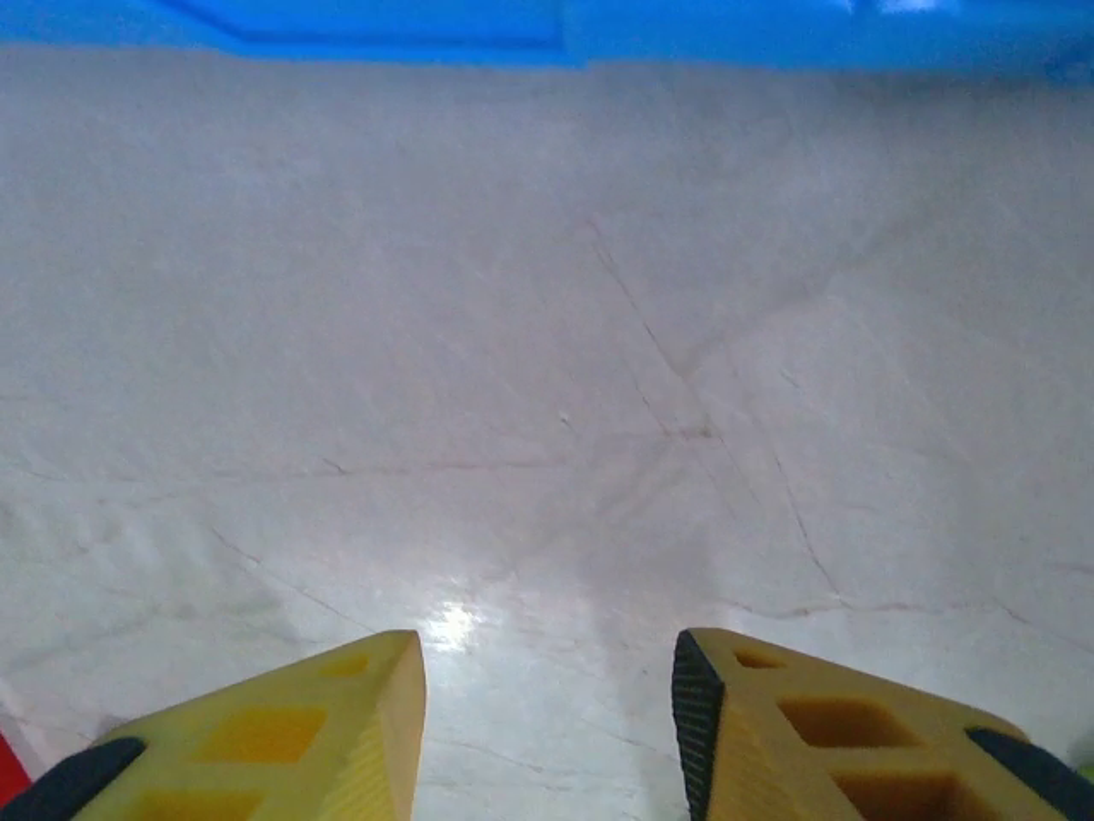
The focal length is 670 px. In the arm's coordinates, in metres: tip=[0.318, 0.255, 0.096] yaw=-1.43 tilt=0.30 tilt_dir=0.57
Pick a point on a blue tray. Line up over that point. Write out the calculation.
Blue tray: at (1004, 38)
Going straight down, the gripper lands at: (588, 490)
Error right in the picture ≈ 0.070 m
Error up in the picture ≈ 0.091 m
Picture right, in the arm's axes = (cos(yaw), sin(yaw)) = (cos(-1.43), sin(-1.43)) = (0.140, -0.990)
Picture up, in the arm's axes = (-sin(yaw), cos(yaw)) = (0.990, 0.140)
Move = error right · picture right + error up · picture up = 0.070 · (0.140, -0.990) + 0.091 · (0.990, 0.140) = (0.100, -0.057) m
New position = tip + move = (0.318, 0.255) + (0.100, -0.057) = (0.418, 0.198) m
Length of the move = √(0.100² + (-0.057)²) = 0.115 m
Lined up to begin with (within 0.02 m)? 0.115 ≥ 0.02, so no
